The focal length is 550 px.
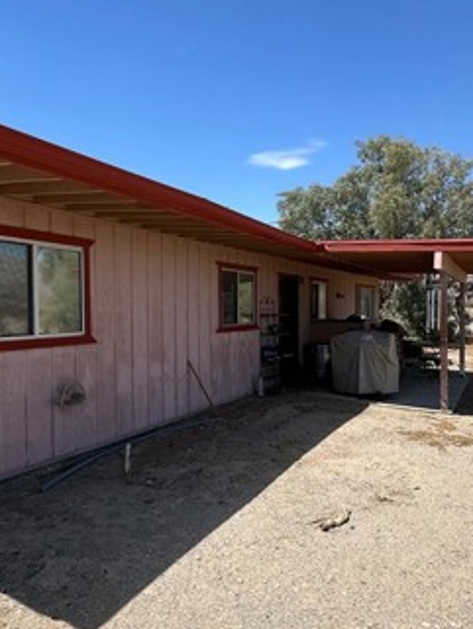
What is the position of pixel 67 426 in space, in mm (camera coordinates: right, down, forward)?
(-1693, 1114, 5323)

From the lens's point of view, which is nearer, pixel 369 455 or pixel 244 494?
pixel 244 494

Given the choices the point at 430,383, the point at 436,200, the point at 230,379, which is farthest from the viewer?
the point at 436,200

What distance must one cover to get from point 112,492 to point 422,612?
259cm

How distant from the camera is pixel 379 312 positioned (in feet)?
63.6

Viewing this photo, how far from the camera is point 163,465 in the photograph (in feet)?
17.7

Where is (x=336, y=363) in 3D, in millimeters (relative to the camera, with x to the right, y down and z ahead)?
(1780, 894, 10059)

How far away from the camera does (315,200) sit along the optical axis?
23.4m

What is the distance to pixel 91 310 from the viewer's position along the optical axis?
221 inches

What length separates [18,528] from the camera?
3.74 metres

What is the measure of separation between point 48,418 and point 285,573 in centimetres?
279

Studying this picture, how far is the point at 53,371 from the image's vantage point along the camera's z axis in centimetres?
514

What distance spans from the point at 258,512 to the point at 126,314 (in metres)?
2.88

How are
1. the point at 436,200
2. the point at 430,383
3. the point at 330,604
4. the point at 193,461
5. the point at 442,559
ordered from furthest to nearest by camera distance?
the point at 436,200 > the point at 430,383 > the point at 193,461 > the point at 442,559 > the point at 330,604

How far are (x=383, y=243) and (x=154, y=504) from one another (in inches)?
233

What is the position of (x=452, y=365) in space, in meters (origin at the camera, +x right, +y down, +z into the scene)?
(5.81, 1.40, 15.31)

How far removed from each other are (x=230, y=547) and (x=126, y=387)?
2.97 m

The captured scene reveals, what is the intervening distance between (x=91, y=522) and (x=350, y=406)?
5.67m

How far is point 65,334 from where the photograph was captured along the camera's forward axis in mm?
5299

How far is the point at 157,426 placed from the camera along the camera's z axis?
6827 mm

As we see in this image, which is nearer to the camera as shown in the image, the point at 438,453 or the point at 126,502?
the point at 126,502

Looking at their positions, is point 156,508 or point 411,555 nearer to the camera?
point 411,555

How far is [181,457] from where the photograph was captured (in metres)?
5.69
